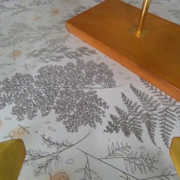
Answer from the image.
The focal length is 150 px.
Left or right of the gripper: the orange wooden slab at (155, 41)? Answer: right
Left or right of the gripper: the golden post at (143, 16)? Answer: right
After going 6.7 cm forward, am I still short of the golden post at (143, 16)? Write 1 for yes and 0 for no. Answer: 1
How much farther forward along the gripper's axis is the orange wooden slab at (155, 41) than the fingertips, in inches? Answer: 5.9 in
